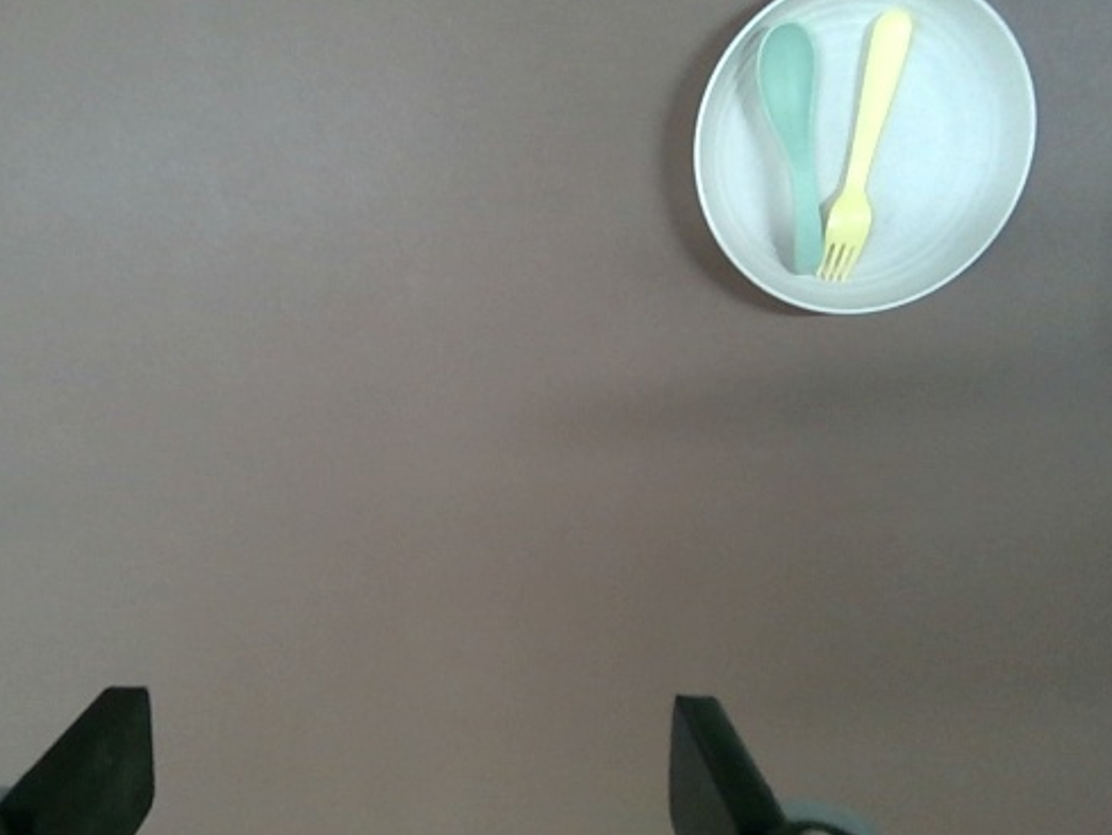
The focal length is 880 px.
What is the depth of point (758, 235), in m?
0.557
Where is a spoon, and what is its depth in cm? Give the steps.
Position in the image: (787, 55)
Opposite edges: (784, 23), (795, 271)
Size in pixels = sqrt((795 - 784)^2 + (271 - 23)^2) = 248 px
True size ≈ 14.7 cm
Depth = focal length * true size / size in pixels = 880 * 14.7 / 248 = 52.2 cm
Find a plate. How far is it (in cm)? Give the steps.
Position in the image: (953, 158)
Opposite edges: (737, 266), (993, 10)
Size in pixels = sqrt((993 - 737)^2 + (266 - 10)^2) = 362 px
True size ≈ 20.6 cm
Depth = focal length * true size / size in pixels = 880 * 20.6 / 362 = 50.1 cm
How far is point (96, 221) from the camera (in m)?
0.574
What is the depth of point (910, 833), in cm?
65.4
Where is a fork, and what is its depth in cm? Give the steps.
Position in the image: (849, 221)
Opposite edges: (834, 281), (899, 7)
Size in pixels = sqrt((899 - 834)^2 + (281 - 7)^2) = 282 px
True size ≈ 16.4 cm
Depth = focal length * true size / size in pixels = 880 * 16.4 / 282 = 51.2 cm
